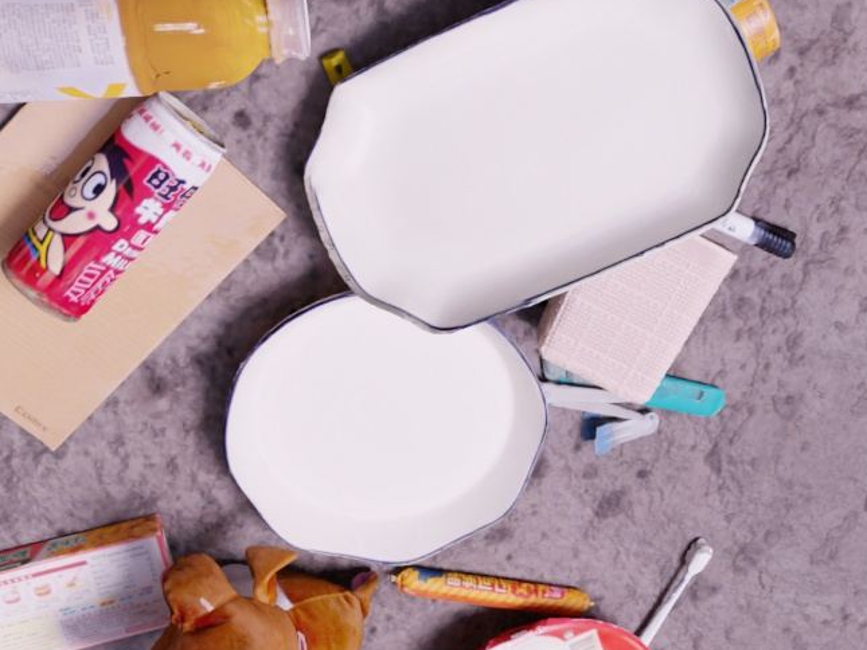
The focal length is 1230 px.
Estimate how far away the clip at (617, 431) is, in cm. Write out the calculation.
Opposite edges: (584, 429), (659, 424)
Real size ≈ 5.4 cm
Size in pixels = √((659 − 584)² + (429 − 424)²) = 75 px
Depth = focal length × real size / size in pixels = 1230 × 5.4 / 75 = 88.6 cm
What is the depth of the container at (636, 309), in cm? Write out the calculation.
Opposite edges: (702, 235), (606, 390)
Real size ≈ 11.6 cm
Size in pixels = √((702 − 606)² + (390 − 235)²) = 182 px
Depth = focal length × real size / size in pixels = 1230 × 11.6 / 182 = 78.4 cm
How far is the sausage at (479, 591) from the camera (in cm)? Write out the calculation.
Opposite edges: (392, 578), (592, 605)
Real size ≈ 15.1 cm
Size in pixels = √((592 − 392)² + (605 − 578)²) = 202 px
Depth = focal length × real size / size in pixels = 1230 × 15.1 / 202 = 91.9 cm
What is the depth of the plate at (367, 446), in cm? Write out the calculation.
Opposite edges: (225, 425), (548, 425)
Real size ≈ 21.1 cm
Size in pixels = 548 − 225 = 323 px
Depth = focal length × real size / size in pixels = 1230 × 21.1 / 323 = 80.3 cm
